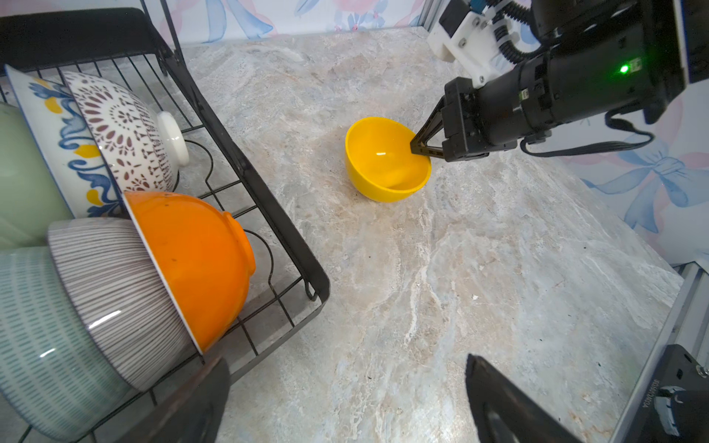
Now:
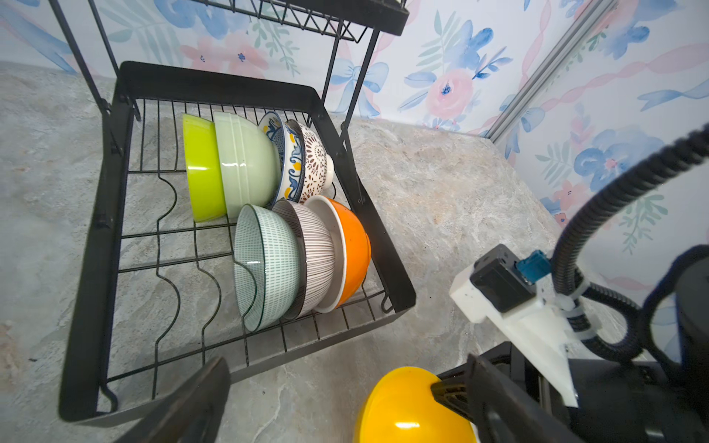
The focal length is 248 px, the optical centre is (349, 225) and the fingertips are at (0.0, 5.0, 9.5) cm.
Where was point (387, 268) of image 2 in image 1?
[295, 247]
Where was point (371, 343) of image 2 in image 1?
[300, 346]
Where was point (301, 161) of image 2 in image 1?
[92, 142]
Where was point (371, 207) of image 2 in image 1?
[254, 172]
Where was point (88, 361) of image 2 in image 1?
out of view
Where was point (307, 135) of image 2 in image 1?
[85, 92]
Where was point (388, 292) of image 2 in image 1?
[306, 277]
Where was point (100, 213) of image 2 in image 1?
out of view
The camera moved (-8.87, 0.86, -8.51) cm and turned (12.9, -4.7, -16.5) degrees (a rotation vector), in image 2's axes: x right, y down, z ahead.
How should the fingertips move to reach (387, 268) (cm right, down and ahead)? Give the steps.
Match in image 1: (295, 247)
Lens distortion: small
Without the rotation = (295, 247) rotated by (-12.9, 4.7, 16.5) degrees = (302, 290)
Disparity in x = 302 - 387 = -85 px
Pixels from centre = 302 - 349 = -47 px
Depth = (focal length * move right - pixels from centre * move ahead) / disparity = (248 * (-8.87) - (-47) * (-8.51)) / (-85) = (-2199.76 - 399.97) / (-85) = -2599.73 / (-85) = 30.6 cm
Right of the camera ≈ 4.8 cm
Down from the camera ≈ 5.0 cm
From the fingertips = (right, down, depth) - fingertips = (4.8, 5.0, 30.6) - (0.0, 5.0, 9.5) = (4.8, 0.0, 21.1) cm
Between the fingers? no
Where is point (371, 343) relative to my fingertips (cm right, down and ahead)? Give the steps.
Match in image 1: (300, 346)
Lens distortion: small
Without the rotation = (300, 346) rotated by (-12.9, 4.7, 16.5) degrees = (270, 401)
Disparity in x = 270 - 371 = -101 px
Pixels from centre = 270 - 349 = -79 px
Depth = (focal length * move right - pixels from centre * move ahead) / disparity = (248 * (-8.87) - (-79) * (-8.51)) / (-101) = (-2199.76 - 672.29) / (-101) = -2872.05 / (-101) = 28.4 cm
Right of the camera ≈ 2.6 cm
Down from the camera ≈ 12.6 cm
From the fingertips = (right, down, depth) - fingertips = (2.6, 12.6, 28.4) - (0.0, 5.0, 9.5) = (2.6, 7.6, 18.9) cm
Between the fingers? no
